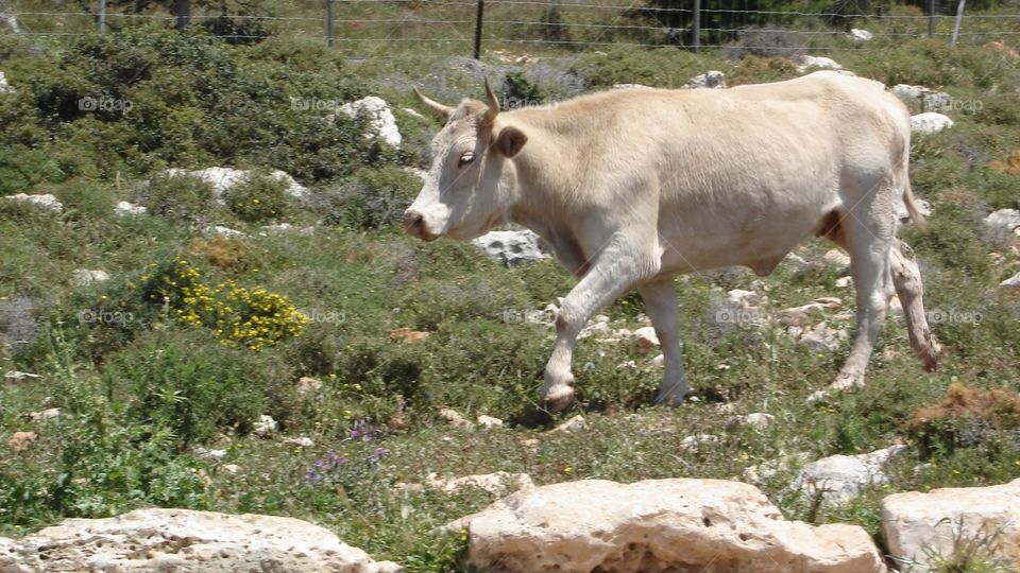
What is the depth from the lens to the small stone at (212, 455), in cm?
825.8
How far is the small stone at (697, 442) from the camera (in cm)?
834.4
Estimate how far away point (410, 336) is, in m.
11.504
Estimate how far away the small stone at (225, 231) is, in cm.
1404.7
